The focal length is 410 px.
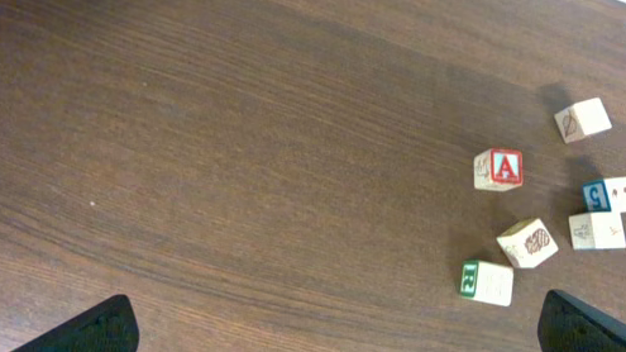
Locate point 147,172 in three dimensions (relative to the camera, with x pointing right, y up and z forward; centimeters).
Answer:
(-13.6, 0.3, 34.7)

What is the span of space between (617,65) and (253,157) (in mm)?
399

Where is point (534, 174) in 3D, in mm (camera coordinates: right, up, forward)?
(212, 2, 379)

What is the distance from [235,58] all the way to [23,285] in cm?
24.5

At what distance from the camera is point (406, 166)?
1.211 feet

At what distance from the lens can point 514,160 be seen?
0.346 meters

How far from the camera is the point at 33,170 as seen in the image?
340 millimetres

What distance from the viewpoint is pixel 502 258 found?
35.7cm

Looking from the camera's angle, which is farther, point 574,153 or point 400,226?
point 574,153

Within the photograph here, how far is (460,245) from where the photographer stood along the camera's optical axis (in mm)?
356

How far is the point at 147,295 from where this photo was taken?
1.065ft

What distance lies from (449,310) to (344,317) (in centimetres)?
9.0

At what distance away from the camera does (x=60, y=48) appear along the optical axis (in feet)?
1.201

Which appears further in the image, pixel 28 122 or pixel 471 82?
pixel 471 82

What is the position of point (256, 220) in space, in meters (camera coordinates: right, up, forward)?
(-0.047, -0.037, 0.346)

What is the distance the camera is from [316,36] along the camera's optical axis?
1.286ft

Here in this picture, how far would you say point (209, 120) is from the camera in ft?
1.190

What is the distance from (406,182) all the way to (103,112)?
0.878ft

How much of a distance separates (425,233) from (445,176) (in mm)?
57

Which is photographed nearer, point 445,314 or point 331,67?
point 445,314

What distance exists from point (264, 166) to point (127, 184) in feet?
0.366
